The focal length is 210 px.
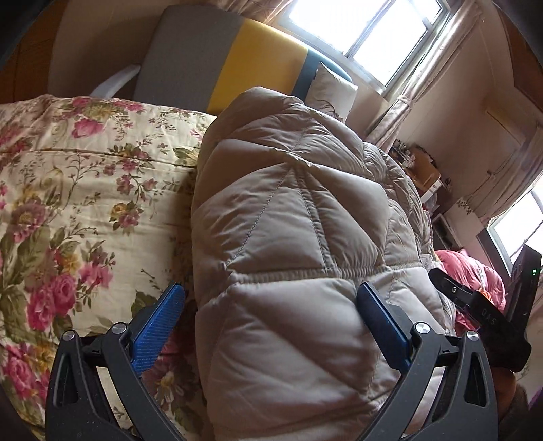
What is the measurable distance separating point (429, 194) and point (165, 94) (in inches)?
100.99

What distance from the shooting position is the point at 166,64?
0.623 metres

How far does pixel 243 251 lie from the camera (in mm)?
107

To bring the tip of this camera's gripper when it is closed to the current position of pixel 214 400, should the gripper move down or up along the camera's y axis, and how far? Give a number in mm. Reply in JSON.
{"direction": "down", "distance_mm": 55}

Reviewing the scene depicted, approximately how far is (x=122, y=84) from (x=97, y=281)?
726mm

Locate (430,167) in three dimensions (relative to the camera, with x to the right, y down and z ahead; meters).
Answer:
(1.696, -0.636, 1.713)

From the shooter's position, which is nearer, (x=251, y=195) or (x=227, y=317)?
(x=227, y=317)

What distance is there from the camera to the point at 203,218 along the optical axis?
0.464ft

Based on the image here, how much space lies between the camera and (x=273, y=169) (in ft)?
0.445

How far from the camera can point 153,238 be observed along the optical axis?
173mm

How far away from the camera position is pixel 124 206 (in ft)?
0.576

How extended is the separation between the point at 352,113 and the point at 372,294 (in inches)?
68.52

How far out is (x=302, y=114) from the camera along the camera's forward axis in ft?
0.538

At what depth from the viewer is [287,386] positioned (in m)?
0.073

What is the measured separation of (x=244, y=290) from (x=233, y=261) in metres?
0.017

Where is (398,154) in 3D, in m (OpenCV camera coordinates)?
(1.152, -0.663, 1.587)

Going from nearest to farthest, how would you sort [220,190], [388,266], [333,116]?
[388,266] → [220,190] → [333,116]

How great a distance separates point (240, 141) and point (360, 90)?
168.1cm

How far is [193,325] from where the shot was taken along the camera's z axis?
5.52 inches

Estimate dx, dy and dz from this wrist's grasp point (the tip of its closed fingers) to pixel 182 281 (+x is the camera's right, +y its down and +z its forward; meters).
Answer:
(-0.075, 0.011, 0.030)

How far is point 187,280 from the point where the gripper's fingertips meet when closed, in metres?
0.079

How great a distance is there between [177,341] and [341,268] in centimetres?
12.4

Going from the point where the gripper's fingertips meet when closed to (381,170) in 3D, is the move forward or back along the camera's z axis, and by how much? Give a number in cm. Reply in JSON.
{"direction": "forward", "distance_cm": 3.3}

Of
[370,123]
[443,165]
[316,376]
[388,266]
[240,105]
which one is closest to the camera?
[316,376]

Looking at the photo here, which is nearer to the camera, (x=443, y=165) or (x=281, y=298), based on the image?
(x=281, y=298)

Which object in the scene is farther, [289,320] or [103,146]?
[103,146]

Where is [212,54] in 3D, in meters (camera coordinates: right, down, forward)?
(-0.264, -0.769, 0.673)
